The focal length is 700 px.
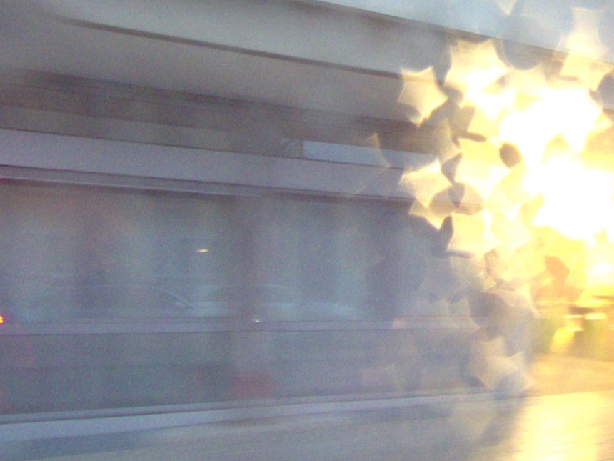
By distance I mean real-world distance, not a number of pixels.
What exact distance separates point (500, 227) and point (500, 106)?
5.02ft

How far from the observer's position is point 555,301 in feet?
43.8

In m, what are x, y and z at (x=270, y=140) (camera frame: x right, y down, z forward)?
(-0.36, -0.92, 7.85)

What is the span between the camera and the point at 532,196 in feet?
27.3

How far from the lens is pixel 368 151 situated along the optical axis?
8155 mm

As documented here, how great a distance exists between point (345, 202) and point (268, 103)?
134 centimetres

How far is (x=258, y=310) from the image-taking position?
23.8ft

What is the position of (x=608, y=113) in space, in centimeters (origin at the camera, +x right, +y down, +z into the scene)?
(325, -125, 724)

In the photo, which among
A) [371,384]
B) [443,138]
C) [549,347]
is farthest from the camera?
[549,347]

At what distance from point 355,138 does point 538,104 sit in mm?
2135

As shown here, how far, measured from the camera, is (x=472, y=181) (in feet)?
25.9

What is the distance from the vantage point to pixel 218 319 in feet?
24.0

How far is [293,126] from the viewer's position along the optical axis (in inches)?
317

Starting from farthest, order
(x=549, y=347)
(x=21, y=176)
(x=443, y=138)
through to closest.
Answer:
(x=549, y=347), (x=443, y=138), (x=21, y=176)

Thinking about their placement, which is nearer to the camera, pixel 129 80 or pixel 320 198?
pixel 129 80

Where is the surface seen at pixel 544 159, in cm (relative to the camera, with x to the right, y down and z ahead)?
(359, -105, 1032)

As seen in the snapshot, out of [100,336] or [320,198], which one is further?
[320,198]

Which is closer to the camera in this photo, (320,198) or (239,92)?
(239,92)

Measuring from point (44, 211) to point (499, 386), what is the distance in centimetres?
512

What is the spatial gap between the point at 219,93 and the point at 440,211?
280 centimetres

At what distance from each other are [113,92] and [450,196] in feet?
11.7

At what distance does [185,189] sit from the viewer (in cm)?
725

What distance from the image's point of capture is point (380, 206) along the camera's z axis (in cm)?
803
